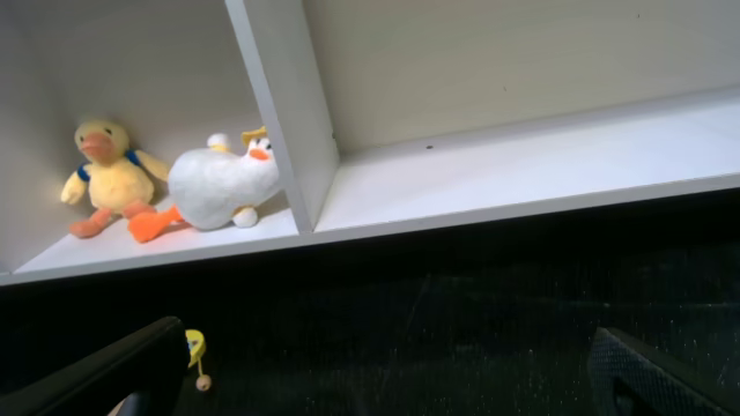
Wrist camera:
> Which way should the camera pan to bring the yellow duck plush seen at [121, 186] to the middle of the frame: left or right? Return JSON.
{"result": "left"}
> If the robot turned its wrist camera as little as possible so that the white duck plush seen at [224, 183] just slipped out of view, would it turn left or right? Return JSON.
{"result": "right"}
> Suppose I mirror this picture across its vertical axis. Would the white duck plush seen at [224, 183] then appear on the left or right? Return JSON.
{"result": "right"}
